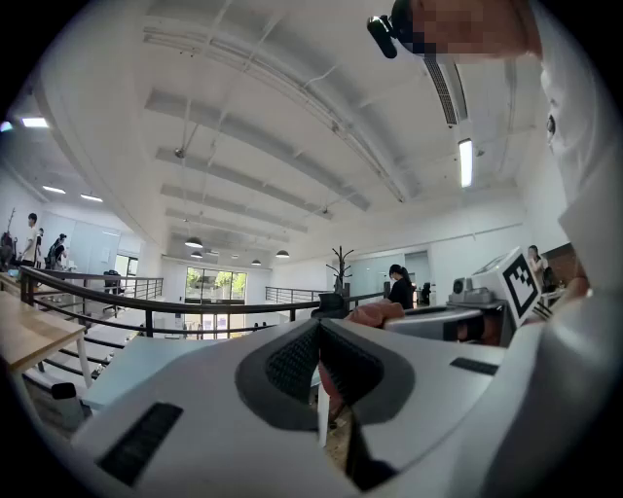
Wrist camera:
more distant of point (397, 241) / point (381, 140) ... Point (397, 241)
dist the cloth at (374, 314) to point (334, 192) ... 379 cm
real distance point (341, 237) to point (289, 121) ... 393 cm
